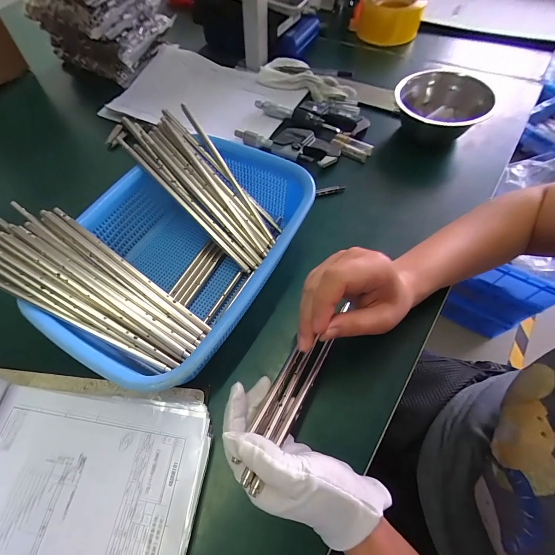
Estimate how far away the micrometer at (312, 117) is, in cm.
47.7
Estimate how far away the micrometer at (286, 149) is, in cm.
44.2
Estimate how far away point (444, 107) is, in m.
0.40
